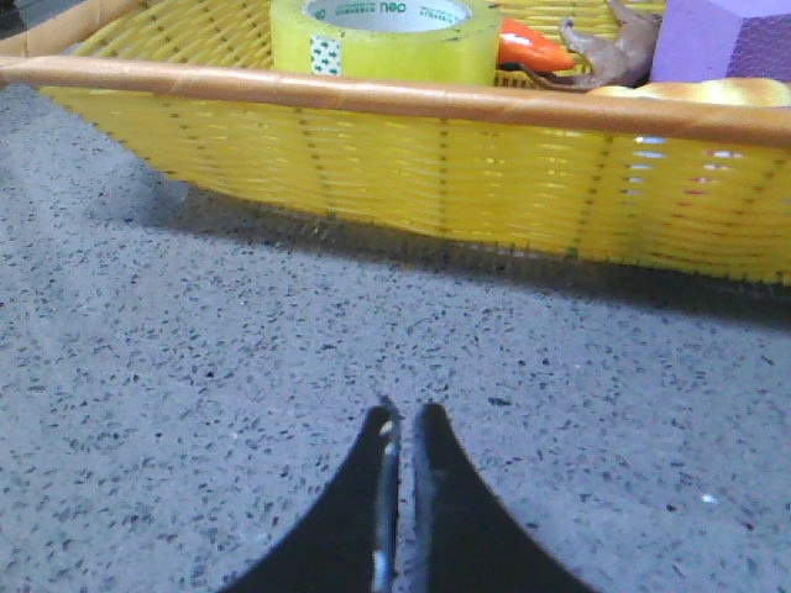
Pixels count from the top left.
How far should the hand move laterally to line up with the orange carrot? Roughly is fine. Write numbers in words. right seven centimetres
How far away along the pointing direction is the orange carrot from the gripper fingertips? Roughly is fine. Write numbers in words. twenty-six centimetres
How far do I shift left or right to line up with the yellow basket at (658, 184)? Roughly is fine. Write numbers in words. right seven centimetres
